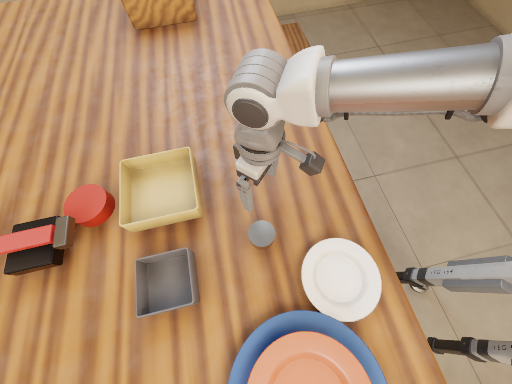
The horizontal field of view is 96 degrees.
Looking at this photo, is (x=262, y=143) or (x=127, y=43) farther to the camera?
(x=127, y=43)

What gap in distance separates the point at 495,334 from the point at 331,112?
165.6 cm

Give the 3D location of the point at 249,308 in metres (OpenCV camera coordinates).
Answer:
(-0.012, 0.220, 0.437)

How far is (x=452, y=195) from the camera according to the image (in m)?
1.47

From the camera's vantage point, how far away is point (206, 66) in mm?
716

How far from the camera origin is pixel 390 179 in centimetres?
152.0

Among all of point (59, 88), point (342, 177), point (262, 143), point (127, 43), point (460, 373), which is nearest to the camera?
point (262, 143)

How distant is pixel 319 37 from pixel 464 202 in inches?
70.53

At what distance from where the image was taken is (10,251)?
16.64 inches

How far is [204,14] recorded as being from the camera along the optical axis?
0.83m

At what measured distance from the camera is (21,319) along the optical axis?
0.44 m

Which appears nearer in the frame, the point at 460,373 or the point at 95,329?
the point at 95,329

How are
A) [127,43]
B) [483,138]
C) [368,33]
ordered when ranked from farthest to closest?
[368,33] → [483,138] → [127,43]

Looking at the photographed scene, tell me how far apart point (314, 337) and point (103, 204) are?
48.6 cm

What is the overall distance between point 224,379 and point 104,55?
944 mm

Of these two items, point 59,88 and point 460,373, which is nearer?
point 59,88

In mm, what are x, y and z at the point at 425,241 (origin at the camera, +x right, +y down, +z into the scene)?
(988, 289, 1350)

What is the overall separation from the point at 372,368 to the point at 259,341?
0.618ft

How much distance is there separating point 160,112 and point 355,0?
2708 millimetres

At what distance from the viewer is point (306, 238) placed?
0.49m

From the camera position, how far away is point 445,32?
2128mm

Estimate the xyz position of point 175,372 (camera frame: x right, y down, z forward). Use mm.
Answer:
(-139, 311, 399)

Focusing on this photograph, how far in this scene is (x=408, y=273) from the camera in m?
0.84
